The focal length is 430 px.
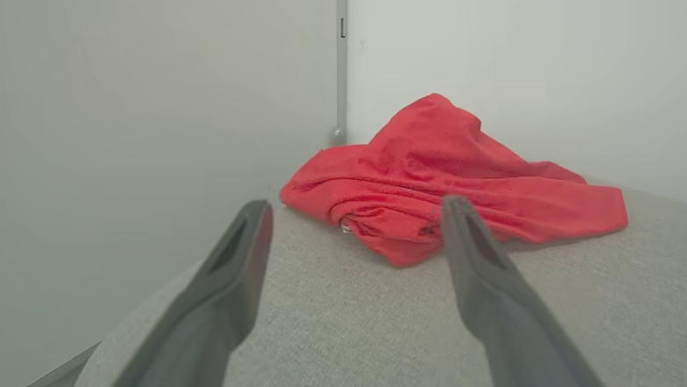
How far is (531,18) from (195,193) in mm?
602

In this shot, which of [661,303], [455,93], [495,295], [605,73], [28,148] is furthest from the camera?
[455,93]

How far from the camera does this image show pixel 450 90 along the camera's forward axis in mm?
770

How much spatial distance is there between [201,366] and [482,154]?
1.167ft

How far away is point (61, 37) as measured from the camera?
19.78 inches

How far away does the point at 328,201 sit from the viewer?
1.219 feet

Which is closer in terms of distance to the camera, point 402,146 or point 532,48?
point 402,146

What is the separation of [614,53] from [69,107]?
740 millimetres

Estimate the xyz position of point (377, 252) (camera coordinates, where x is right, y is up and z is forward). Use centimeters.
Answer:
(2.8, -5.0, 36.0)

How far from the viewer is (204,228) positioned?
2.427ft

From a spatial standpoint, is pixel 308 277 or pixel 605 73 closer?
pixel 308 277

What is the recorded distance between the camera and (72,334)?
0.614m

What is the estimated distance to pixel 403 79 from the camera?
0.824 metres

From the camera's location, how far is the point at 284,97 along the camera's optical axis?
2.578ft

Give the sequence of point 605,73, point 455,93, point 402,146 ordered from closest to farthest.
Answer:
point 402,146, point 605,73, point 455,93

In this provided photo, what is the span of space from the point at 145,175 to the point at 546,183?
53.2 centimetres

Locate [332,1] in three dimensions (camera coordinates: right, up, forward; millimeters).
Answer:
(-22, 367, 804)

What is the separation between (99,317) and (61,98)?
31.4 cm

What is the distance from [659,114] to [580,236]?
36.9 centimetres

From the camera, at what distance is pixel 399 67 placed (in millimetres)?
820

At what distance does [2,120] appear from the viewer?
482 millimetres

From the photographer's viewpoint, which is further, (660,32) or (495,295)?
(660,32)

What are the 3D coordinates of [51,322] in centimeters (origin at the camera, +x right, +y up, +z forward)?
(-38.4, -17.0, 58.5)
